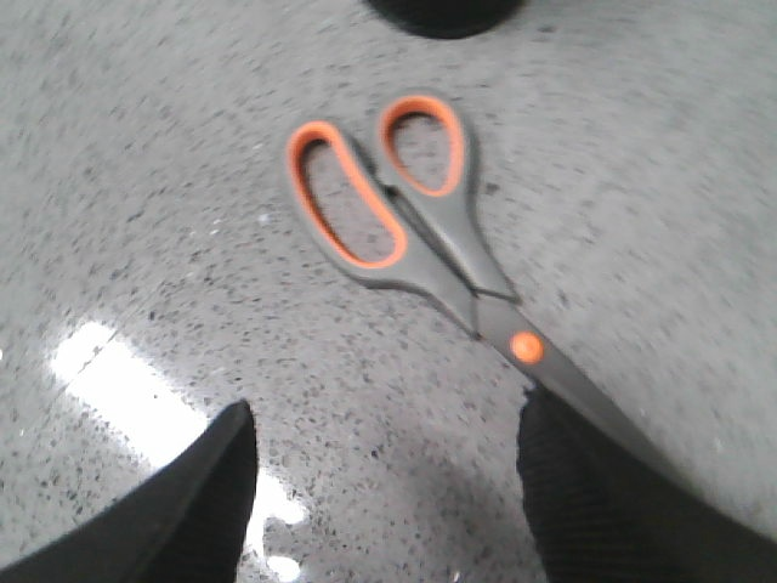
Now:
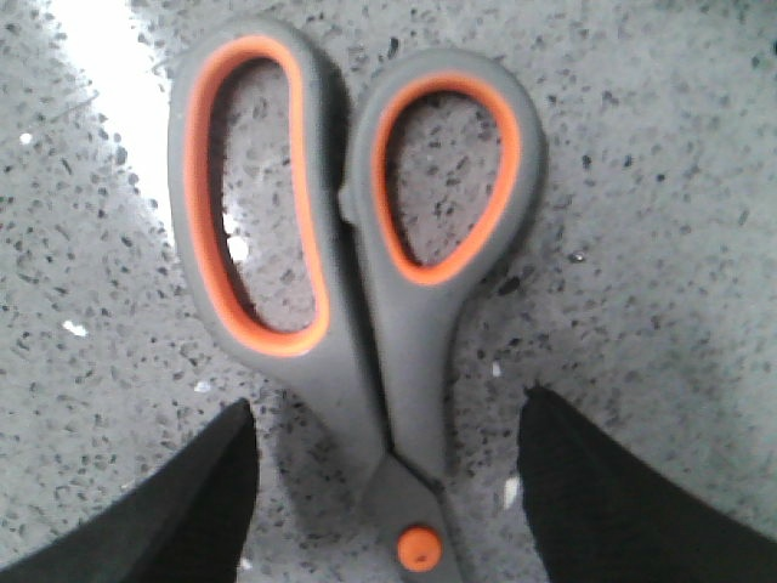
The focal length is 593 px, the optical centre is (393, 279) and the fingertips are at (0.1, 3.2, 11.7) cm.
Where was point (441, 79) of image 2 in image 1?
[400, 103]
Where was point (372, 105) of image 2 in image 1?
[373, 130]
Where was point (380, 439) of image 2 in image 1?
[464, 286]
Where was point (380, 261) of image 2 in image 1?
[413, 194]
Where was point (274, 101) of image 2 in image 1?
[326, 160]
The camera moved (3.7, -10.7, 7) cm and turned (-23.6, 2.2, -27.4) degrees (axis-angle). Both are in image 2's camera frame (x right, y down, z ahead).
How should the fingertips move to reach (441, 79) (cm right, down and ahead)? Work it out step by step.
In image 1: (400, 103)
Lens distortion: small
With the camera's turn undone = (400, 103) rotated by (23.6, -2.2, 27.4) degrees = (543, -183)
Parallax in y = -183 - 79 = -262 px
Pixels from centre = -183 - 279 = -462 px
Depth = (focal length · move down - pixels from centre · move ahead) / parallax = (593 · (-10.7) - (-462) · 7) / (-262) = (-6345.1 - (-3234)) / (-262) = -3111.1 / (-262) = 11.9 cm
Right of the camera = (x - centre x) · depth / focal length = (441 - 393) · 11.9 / 593 = 1.0 cm
Down from the camera = (y - centre y) · depth / focal length = (79 - 279) · 11.9 / 593 = -4.0 cm
Offset = (right, down, depth) - fingertips = (1.0, -4.0, 11.9) - (0.1, 3.2, 11.7) = (0.9, -7.2, 0.2) cm
Between the fingers? no
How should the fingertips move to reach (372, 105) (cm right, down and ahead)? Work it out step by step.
In image 1: (373, 130)
Lens distortion: small
With the camera's turn undone = (373, 130) rotated by (23.6, -2.2, 27.4) degrees = (497, -164)
Parallax in y = -164 - 105 = -269 px
Pixels from centre = -164 - 279 = -443 px
Depth = (focal length · move down - pixels from centre · move ahead) / parallax = (593 · (-10.7) - (-443) · 7) / (-269) = (-6345.1 - (-3101)) / (-269) = -3244.1 / (-269) = 12.1 cm
Right of the camera = (x - centre x) · depth / focal length = (372 - 393) · 12.1 / 593 = -0.4 cm
Down from the camera = (y - centre y) · depth / focal length = (105 - 279) · 12.1 / 593 = -3.6 cm
Offset = (right, down, depth) - fingertips = (-0.4, -3.6, 12.1) - (0.1, 3.2, 11.7) = (-0.5, -6.8, 0.4) cm
Between the fingers? no
